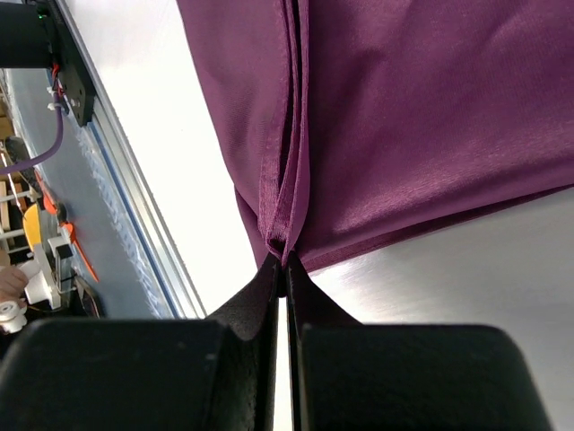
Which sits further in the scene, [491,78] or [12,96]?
[12,96]

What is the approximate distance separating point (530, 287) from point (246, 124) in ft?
0.43

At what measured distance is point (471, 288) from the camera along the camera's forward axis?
4.73 inches

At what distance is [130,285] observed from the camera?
449mm

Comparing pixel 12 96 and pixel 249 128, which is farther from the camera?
pixel 12 96

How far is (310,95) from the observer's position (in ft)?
0.45

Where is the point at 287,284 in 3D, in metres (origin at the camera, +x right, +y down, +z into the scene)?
(0.000, 0.020, 0.103)

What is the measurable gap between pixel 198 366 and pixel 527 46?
0.354ft

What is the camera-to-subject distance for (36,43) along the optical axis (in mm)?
361

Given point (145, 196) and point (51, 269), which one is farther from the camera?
point (51, 269)

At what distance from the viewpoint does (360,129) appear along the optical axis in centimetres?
13.0

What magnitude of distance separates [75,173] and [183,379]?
1.869 feet

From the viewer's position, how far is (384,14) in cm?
11.3

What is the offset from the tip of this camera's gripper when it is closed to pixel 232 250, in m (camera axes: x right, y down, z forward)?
(-0.035, 0.005, 0.087)

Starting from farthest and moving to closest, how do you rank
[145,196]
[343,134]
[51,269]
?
1. [51,269]
2. [145,196]
3. [343,134]

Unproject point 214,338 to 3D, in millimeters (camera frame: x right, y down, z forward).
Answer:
(-7, 12, 33)

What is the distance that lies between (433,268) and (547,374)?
0.05 meters

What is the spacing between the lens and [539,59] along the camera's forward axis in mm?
89

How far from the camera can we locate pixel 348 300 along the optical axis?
167 millimetres

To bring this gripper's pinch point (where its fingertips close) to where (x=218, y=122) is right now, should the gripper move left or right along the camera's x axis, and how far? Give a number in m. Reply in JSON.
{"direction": "left", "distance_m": 0.033}

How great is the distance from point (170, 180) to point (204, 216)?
2.00 inches

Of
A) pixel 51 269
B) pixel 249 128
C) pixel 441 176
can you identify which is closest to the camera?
pixel 441 176

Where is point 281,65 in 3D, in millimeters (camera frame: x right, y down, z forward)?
(-3, -61, 143)

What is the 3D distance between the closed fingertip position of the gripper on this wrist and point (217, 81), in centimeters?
9.4

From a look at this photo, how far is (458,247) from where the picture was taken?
0.12m

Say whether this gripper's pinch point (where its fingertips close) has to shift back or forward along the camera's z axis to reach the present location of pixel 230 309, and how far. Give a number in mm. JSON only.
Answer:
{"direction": "back", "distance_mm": 65}

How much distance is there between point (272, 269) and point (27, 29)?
1.334 ft
